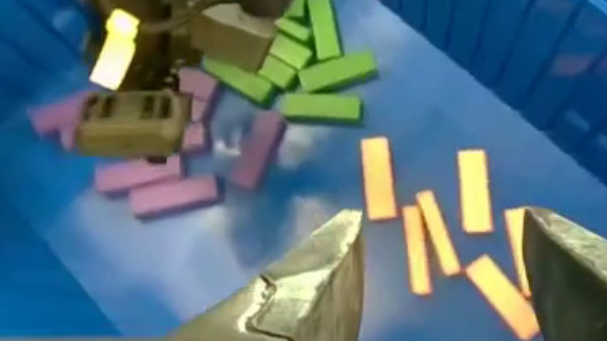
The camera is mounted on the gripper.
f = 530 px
- sensor-to-pixel (591, 332) distance: 7.2 centimetres
- more distant of pixel (379, 271) / the green blocks @ (294, 53): the green blocks @ (294, 53)
- pixel (181, 227) vs pixel (121, 53) nearer camera: pixel (121, 53)
- nearer of pixel (183, 281) and pixel (181, 18): pixel (181, 18)
